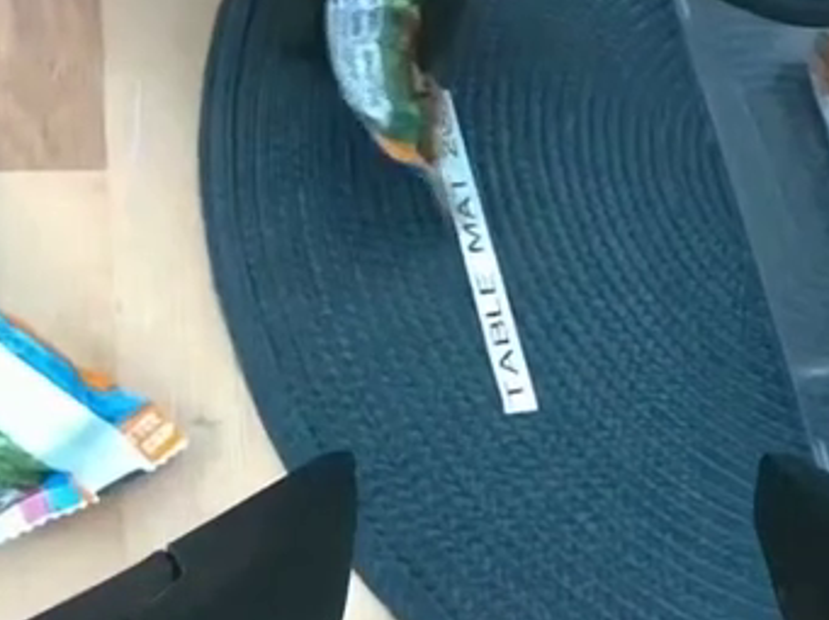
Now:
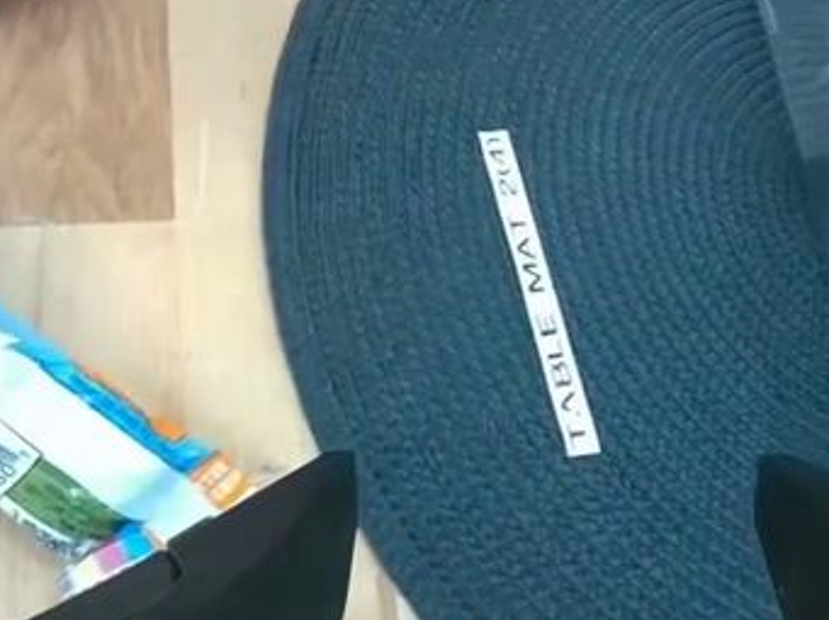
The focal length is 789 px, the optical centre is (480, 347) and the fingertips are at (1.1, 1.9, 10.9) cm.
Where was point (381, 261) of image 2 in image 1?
[319, 219]
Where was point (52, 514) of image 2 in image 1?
out of view
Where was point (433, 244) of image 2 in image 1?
[371, 203]
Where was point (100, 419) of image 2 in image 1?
[26, 368]
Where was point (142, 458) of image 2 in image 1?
[69, 408]
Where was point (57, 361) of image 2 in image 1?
out of view
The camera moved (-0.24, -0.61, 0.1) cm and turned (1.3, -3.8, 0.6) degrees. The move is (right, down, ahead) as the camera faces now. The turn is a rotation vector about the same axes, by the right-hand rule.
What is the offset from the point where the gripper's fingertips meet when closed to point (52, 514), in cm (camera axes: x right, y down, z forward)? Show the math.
In image 1: out of view, so can't triangulate
Estimated depth ≈ 14.9 cm
Right of the camera = (x - centre x) * depth / focal length = (52 - 480) * 14.9 / 789 = -8.1 cm
Down from the camera = (y - centre y) * depth / focal length = (514 - 347) * 14.9 / 789 = 3.2 cm
Offset = (right, down, depth) - fingertips = (-8.1, 3.2, 14.9) - (1.1, 1.9, 10.9) = (-9.2, 1.3, 4.0) cm
Between the fingers? no
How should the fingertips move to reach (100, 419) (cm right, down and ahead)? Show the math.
In image 1: (26, 368)
Lens distortion: small
Corrected for the turn = (26, 368) rotated by (-1.3, 3.8, -0.6) degrees = (93, 389)
Disparity in y = 389 - 419 = -30 px
Pixels from centre = 389 - 347 = 42 px
Depth = (focal length * move down - pixels from centre * move ahead) / disparity = (789 * (-0.61) - 42 * 0.1) / (-30) = (-481.29 - 4.2) / (-30) = -485.49 / (-30) = 16.2 cm
Right of the camera = (x - centre x) * depth / focal length = (100 - 480) * 16.2 / 789 = -7.8 cm
Down from the camera = (y - centre y) * depth / focal length = (419 - 347) * 16.2 / 789 = 1.5 cm
Offset = (right, down, depth) - fingertips = (-7.8, 1.5, 16.2) - (1.1, 1.9, 10.9) = (-8.9, -0.4, 5.3) cm
Between the fingers? no
